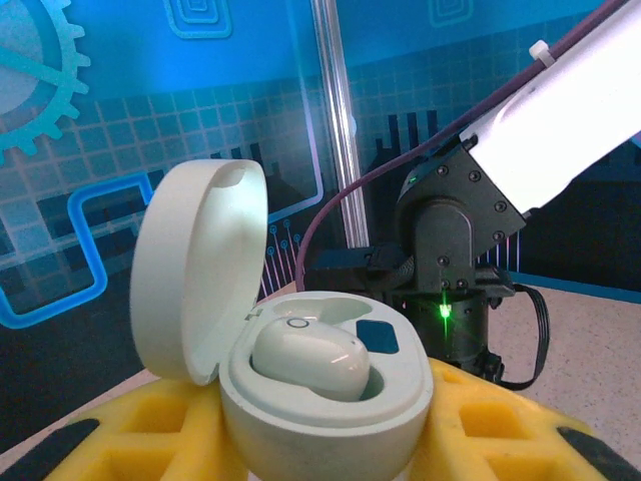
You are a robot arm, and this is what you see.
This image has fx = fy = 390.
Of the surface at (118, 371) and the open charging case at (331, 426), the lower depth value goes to the open charging case at (331, 426).
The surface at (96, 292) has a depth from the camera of 0.56 m.
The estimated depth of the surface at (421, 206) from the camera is 0.22 m.
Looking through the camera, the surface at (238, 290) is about 0.10 m away.
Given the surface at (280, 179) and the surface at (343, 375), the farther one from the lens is the surface at (280, 179).
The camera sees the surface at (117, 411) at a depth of 0.06 m.
